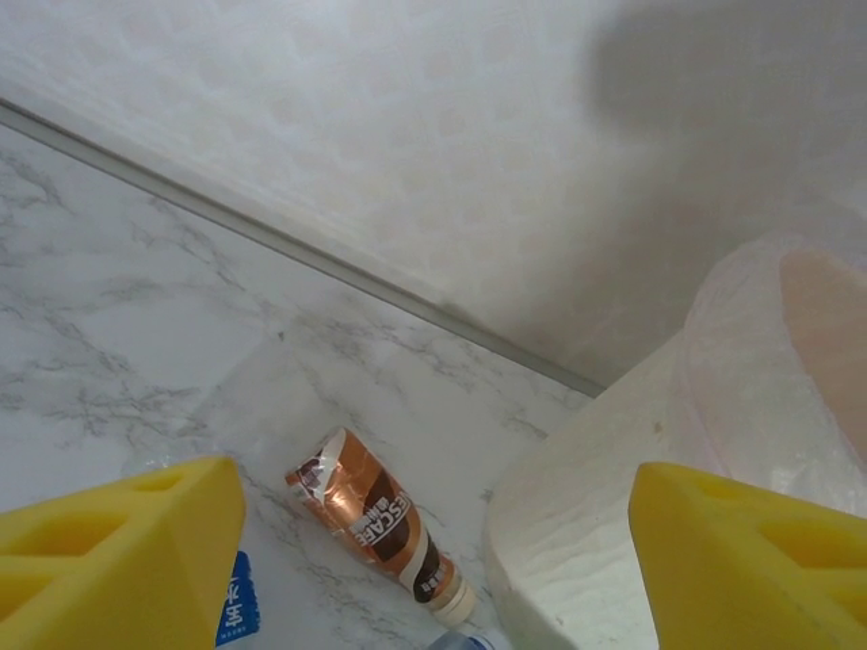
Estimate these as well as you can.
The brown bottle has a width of 4.7 cm.
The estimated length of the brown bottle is 16.5 cm.
